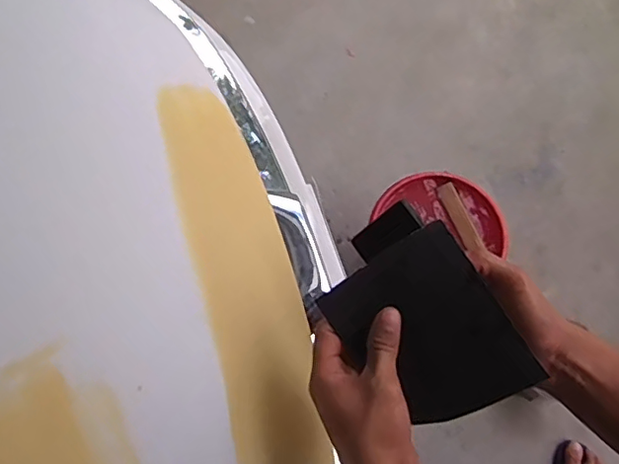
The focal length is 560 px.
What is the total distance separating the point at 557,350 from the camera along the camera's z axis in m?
0.429

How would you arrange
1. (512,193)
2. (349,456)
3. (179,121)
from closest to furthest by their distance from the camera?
(349,456), (179,121), (512,193)

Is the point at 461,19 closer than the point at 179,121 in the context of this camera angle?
No

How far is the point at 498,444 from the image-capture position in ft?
3.881

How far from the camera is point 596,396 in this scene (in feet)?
1.376

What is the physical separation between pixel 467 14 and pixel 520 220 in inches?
25.62

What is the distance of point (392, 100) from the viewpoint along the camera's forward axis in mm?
1501

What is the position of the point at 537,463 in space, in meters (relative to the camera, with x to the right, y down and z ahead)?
(0.478, 0.486, 1.160)

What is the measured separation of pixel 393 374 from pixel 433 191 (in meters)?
0.772

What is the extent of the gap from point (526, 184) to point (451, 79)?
35.7 centimetres

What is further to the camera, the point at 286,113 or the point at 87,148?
the point at 286,113

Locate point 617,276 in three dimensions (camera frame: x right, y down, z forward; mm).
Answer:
(743, 108, 1327)

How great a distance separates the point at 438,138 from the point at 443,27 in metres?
0.362

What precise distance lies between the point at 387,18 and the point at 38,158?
120.3 centimetres

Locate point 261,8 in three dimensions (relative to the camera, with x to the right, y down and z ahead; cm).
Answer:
(-13.6, -63.1, 158.7)

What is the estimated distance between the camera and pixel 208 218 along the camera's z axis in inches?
20.63

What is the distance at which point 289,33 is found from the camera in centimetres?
155.2

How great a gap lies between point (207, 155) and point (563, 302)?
111.6 cm

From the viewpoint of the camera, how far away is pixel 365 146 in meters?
1.443

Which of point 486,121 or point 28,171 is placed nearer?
point 28,171

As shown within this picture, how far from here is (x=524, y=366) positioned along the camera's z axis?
39.3cm

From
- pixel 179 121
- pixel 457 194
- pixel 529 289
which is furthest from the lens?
pixel 457 194

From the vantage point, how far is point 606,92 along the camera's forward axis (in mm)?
1502
